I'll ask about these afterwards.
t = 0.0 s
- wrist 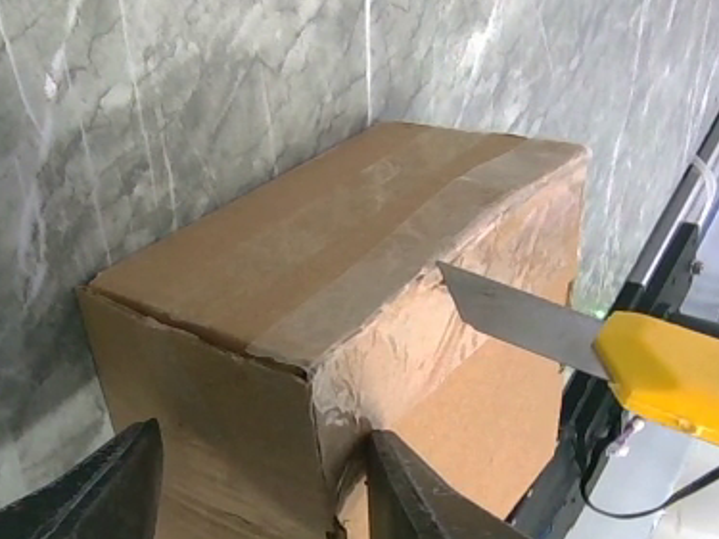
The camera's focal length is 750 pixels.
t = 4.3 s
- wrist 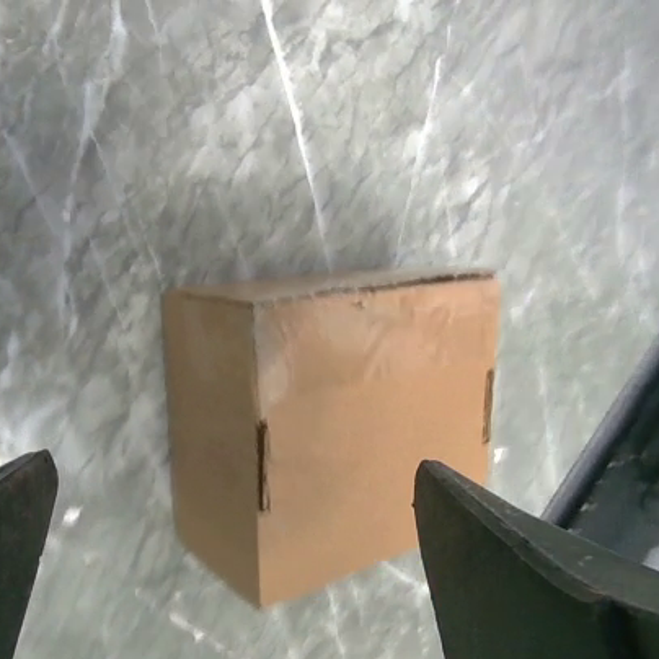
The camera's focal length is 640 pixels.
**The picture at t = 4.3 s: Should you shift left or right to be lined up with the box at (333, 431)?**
Right

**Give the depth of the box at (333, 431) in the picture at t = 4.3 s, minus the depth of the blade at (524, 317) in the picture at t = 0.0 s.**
7.7 cm

